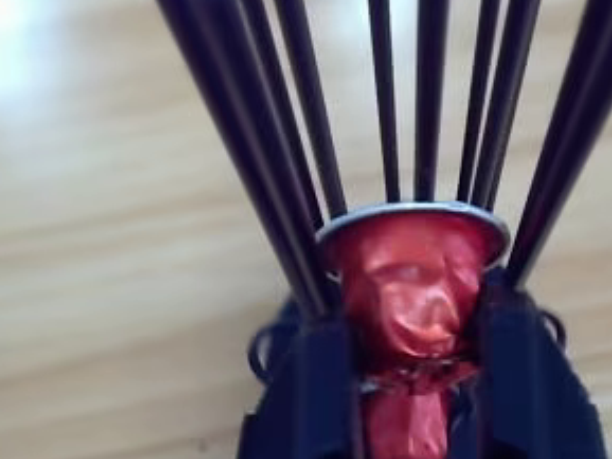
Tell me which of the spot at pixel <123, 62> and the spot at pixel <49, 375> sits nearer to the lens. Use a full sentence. Between the spot at pixel <123, 62> and the spot at pixel <49, 375>, the one that comes first in depth is the spot at pixel <49, 375>.
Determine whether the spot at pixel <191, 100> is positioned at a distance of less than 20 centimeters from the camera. no
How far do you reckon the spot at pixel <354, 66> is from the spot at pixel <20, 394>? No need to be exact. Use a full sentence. The spot at pixel <354, 66> and the spot at pixel <20, 394> sit about 20 centimeters from each other.
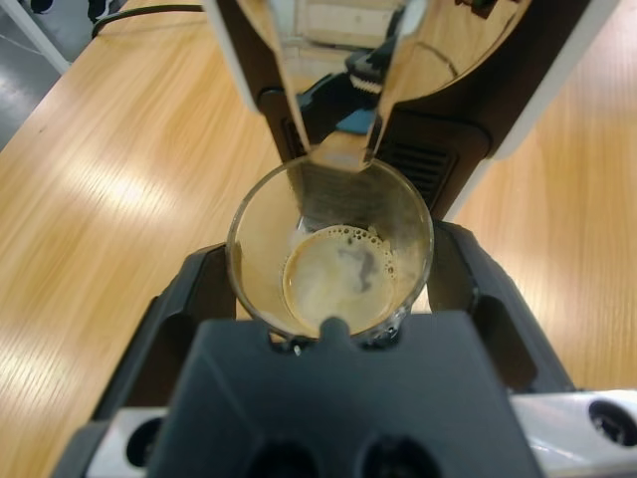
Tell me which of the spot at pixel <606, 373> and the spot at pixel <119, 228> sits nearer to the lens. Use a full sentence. Between the spot at pixel <606, 373> and the spot at pixel <119, 228>, the one that comes first in depth is the spot at pixel <606, 373>.
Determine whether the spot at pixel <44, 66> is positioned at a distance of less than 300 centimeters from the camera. yes
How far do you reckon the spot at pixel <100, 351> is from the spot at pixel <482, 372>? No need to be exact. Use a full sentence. The spot at pixel <100, 351> and the spot at pixel <482, 372> sit about 24 centimeters from each other.
